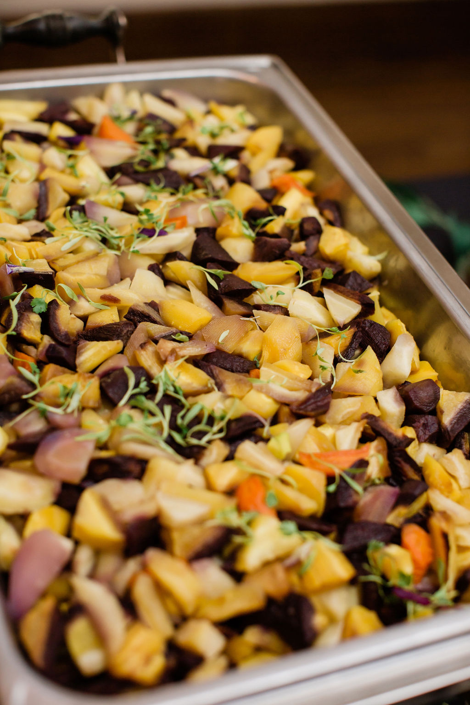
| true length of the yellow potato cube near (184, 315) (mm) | 29 |
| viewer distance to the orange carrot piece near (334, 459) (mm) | 435 |
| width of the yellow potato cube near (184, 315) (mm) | 17 |
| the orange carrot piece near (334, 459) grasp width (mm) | 13 |
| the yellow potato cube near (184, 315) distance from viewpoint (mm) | 492 |
